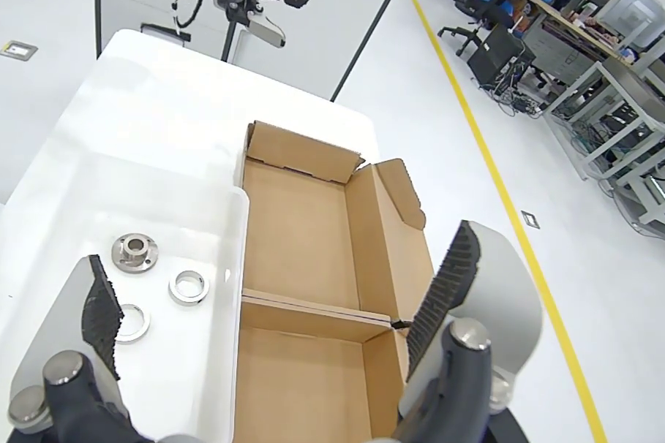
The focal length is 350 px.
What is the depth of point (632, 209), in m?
2.95
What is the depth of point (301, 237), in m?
0.57
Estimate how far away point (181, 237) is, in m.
0.49
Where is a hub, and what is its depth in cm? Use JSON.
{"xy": [134, 251], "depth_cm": 45.3}
